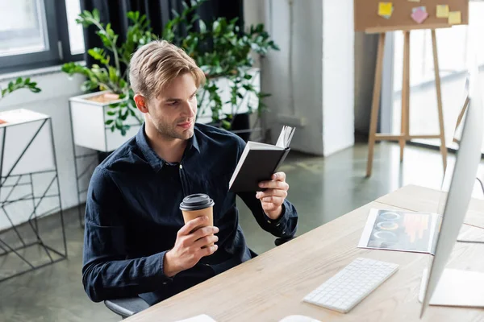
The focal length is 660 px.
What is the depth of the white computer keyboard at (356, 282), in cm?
160.1
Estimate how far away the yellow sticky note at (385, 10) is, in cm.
420.3
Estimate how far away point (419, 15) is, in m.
4.168
